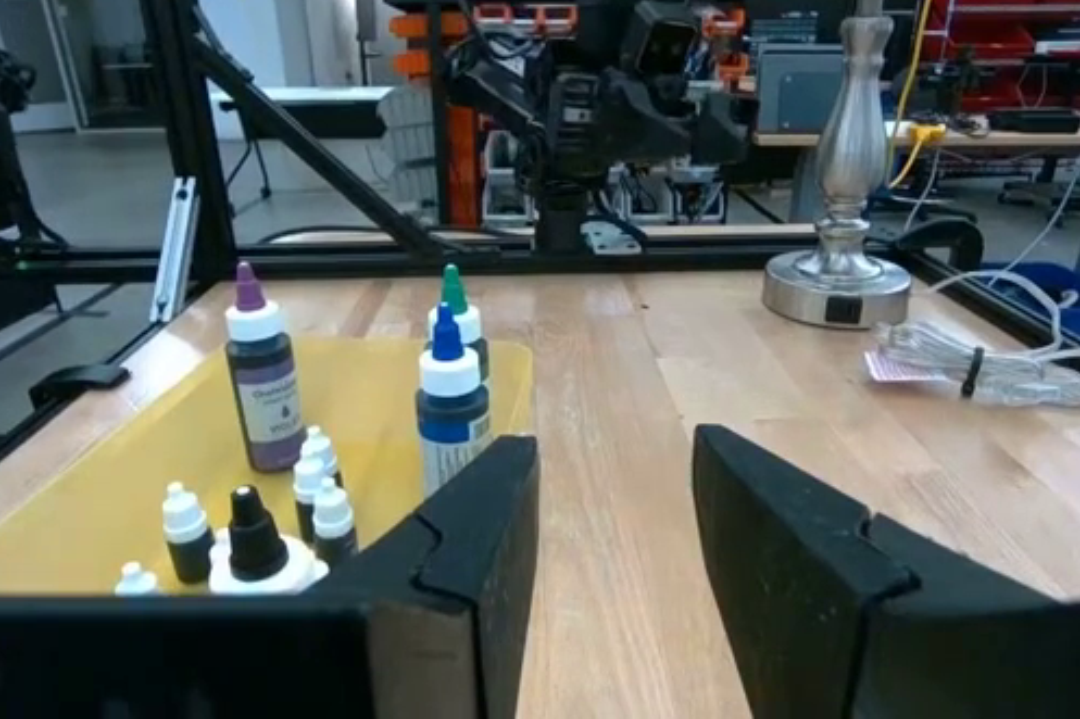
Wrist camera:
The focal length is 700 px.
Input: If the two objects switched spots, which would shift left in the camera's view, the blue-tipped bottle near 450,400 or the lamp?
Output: the lamp
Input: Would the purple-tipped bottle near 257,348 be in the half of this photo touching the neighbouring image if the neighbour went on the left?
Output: yes
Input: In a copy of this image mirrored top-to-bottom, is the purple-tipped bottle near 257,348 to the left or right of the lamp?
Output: left
